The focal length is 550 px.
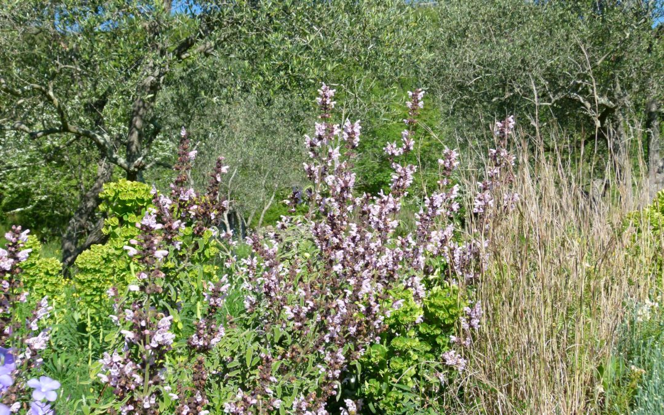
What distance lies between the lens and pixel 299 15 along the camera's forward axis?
5.49 metres

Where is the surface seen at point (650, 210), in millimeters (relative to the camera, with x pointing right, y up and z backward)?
(3075, -30, -5328)

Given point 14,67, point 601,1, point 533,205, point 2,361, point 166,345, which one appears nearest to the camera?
point 2,361

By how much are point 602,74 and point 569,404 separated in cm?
802

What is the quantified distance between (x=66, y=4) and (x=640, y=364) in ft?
19.3

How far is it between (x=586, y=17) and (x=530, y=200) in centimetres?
683

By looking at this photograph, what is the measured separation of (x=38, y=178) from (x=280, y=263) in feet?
41.8

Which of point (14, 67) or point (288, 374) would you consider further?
point (14, 67)

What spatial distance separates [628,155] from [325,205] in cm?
261

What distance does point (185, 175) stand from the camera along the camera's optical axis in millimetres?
2740

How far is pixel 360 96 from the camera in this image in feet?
20.6

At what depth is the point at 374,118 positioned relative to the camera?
6453 mm

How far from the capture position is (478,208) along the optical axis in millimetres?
3918

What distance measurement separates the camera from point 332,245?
3.26m

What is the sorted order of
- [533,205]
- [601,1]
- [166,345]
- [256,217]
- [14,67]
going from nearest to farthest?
[166,345] < [533,205] < [14,67] < [601,1] < [256,217]

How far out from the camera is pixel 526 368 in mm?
3117

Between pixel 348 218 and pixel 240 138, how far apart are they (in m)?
9.44

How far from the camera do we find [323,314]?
122 inches

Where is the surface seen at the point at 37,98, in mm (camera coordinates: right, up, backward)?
(-3796, 1401, -7113)

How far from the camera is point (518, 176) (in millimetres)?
3744

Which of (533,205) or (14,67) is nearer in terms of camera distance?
(533,205)

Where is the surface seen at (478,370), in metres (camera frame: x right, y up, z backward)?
(0.88, -0.98, -3.32)
